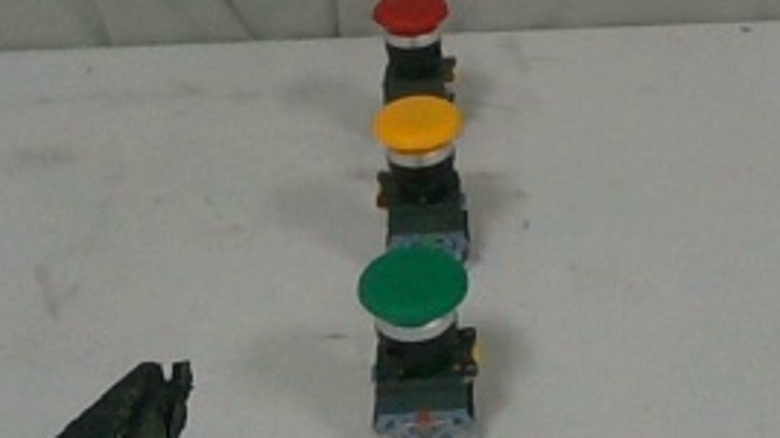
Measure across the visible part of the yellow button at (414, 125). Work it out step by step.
Actual span ≈ 3.7 cm
Opposite edges: (375, 125), (463, 125)
Span in pixels = 463 - 375 = 88 px
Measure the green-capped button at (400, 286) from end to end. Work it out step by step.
Actual span ≈ 3.7 cm
Opposite edges: (360, 286), (465, 286)
Span in pixels = 465 - 360 = 105 px
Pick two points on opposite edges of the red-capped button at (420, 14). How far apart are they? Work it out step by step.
Actual span ≈ 3.8 cm
Opposite edges: (372, 14), (448, 14)
Span in pixels = 448 - 372 = 76 px
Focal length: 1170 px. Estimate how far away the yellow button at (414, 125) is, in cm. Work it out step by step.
Depth = focal length · actual span / span in pixels = 1170 · 3.7 / 88 = 49.2 cm
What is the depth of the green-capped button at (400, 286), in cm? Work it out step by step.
Depth = focal length · actual span / span in pixels = 1170 · 3.7 / 105 = 41.2 cm
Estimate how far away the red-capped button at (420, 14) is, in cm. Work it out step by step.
Depth = focal length · actual span / span in pixels = 1170 · 3.8 / 76 = 58.5 cm
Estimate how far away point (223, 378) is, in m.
0.477
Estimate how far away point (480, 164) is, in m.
0.602
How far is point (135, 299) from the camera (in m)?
0.521
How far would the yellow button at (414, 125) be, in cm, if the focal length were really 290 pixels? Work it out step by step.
Depth = focal length · actual span / span in pixels = 290 · 3.7 / 88 = 12.2 cm
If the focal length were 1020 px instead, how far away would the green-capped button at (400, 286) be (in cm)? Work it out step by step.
Depth = focal length · actual span / span in pixels = 1020 · 3.7 / 105 = 35.9 cm
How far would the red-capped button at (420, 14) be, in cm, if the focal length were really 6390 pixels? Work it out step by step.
Depth = focal length · actual span / span in pixels = 6390 · 3.8 / 76 = 319.5 cm
